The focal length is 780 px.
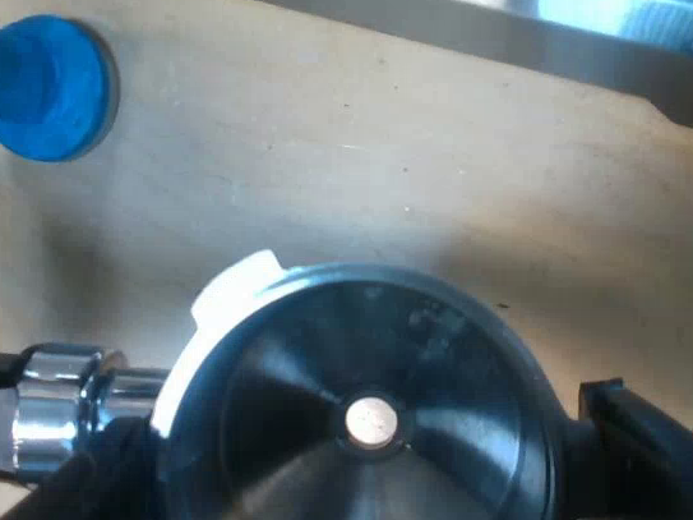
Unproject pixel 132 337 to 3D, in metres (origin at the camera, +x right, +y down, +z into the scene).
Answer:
(-0.077, 0.028, 0.280)

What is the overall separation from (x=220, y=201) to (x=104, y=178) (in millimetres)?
46

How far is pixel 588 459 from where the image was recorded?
10.8cm

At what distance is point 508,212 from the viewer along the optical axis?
246 millimetres

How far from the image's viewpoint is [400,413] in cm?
13.6

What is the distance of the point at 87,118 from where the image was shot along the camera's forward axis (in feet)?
0.89

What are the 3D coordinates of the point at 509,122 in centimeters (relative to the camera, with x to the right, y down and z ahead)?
(5.1, -4.3, 24.6)

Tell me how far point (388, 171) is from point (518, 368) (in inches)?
5.97

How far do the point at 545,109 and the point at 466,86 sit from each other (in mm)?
26

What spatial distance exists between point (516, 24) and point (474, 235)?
7.1 centimetres

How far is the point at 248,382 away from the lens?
12.3 centimetres

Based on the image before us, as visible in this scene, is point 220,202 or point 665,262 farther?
point 220,202

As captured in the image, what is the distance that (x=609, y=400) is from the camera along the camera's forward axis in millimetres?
104

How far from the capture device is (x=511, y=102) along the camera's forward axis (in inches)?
9.68

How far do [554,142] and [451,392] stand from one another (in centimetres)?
13.6

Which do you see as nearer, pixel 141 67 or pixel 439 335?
pixel 439 335

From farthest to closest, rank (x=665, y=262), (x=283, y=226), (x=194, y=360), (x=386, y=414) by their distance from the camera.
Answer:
(x=283, y=226) → (x=665, y=262) → (x=386, y=414) → (x=194, y=360)

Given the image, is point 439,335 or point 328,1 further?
point 328,1

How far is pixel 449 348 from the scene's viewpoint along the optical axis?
0.412ft

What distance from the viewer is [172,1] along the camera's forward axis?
0.907ft

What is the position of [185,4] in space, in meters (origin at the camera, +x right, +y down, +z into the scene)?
(-0.056, -0.088, 0.275)

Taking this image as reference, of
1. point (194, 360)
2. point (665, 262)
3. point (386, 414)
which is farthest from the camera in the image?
point (665, 262)

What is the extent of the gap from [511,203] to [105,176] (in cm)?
14.4
